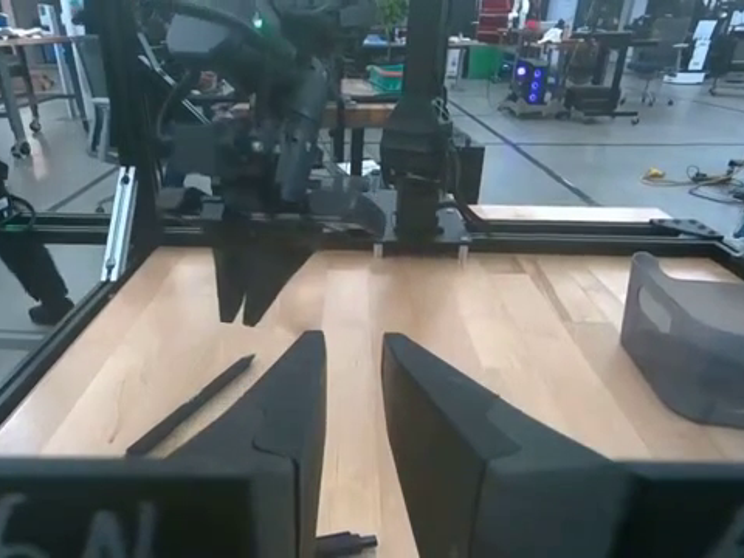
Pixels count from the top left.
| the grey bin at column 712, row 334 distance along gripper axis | 21 centimeters |
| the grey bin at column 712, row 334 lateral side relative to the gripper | right |
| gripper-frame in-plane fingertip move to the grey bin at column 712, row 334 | 26 centimeters right, 10 centimeters down |
